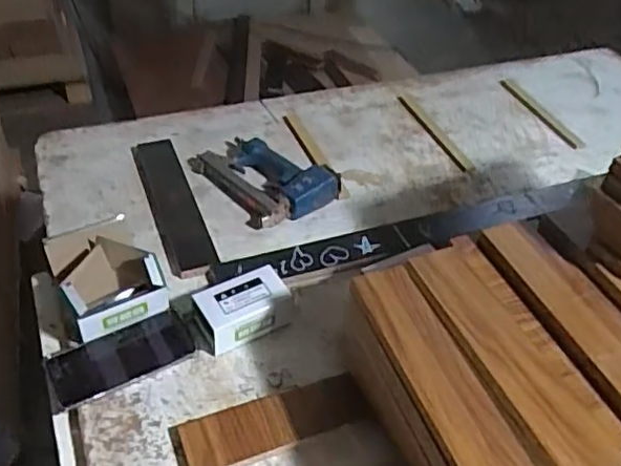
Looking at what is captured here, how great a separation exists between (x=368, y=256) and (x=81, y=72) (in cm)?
165.2

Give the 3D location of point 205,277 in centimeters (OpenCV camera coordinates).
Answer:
(-13.9, 5.9, 82.9)

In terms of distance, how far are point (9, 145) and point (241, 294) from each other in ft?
5.864

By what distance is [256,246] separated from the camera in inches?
35.07

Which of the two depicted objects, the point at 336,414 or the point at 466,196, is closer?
the point at 336,414

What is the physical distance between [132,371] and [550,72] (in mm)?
1097

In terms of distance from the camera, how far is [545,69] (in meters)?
1.387

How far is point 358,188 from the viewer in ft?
3.288

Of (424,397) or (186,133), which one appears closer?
(424,397)

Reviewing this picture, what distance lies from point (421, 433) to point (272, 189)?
47.7 centimetres

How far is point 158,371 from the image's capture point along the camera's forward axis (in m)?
0.726

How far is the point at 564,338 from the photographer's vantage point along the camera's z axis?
61.6 centimetres

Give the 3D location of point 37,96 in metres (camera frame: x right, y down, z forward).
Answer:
(-0.969, -0.485, 2.217)

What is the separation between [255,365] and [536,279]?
334mm

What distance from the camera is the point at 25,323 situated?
1.580 meters

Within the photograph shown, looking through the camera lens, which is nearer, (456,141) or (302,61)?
(456,141)

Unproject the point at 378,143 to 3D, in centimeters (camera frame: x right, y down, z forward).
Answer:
(11.7, -15.5, 108.8)

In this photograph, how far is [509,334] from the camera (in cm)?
63.0

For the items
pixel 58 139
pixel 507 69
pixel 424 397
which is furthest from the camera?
pixel 507 69

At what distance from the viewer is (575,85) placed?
52.93 inches

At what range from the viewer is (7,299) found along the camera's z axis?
5.146ft

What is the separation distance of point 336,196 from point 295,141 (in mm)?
154

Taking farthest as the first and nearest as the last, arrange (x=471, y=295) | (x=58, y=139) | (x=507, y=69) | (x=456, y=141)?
(x=507, y=69) → (x=456, y=141) → (x=58, y=139) → (x=471, y=295)
